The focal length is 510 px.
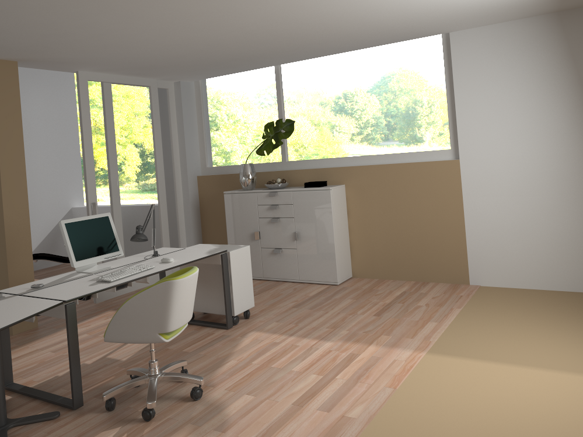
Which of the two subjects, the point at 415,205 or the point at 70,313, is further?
the point at 415,205

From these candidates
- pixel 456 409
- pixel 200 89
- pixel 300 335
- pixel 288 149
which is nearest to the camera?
pixel 456 409

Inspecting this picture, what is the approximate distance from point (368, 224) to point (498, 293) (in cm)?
155

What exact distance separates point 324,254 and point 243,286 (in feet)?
4.44

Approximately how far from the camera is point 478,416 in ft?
9.61

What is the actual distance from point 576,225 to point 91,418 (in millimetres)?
4322

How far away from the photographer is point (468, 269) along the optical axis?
5.43 m

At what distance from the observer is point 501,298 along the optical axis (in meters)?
4.93

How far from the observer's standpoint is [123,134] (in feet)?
20.4

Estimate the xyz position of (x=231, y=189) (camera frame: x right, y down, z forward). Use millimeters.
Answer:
(-808, -394, 6911)

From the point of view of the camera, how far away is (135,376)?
3.65 metres

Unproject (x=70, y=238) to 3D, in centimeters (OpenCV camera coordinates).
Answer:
(-170, 15, 401)

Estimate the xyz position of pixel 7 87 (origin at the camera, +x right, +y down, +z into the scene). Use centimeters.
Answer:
(-275, -126, 485)

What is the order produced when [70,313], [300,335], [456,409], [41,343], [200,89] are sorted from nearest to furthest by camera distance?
[456,409]
[70,313]
[300,335]
[41,343]
[200,89]

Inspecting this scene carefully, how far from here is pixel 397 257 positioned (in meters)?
5.82

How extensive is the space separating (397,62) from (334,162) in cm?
138

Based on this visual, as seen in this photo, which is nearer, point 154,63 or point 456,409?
point 456,409

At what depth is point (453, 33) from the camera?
511cm

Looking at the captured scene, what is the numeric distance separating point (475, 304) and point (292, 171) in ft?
8.70

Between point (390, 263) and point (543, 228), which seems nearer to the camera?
point (543, 228)

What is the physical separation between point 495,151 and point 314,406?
322 centimetres

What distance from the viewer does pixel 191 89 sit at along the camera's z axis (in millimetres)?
7072

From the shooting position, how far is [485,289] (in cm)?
525
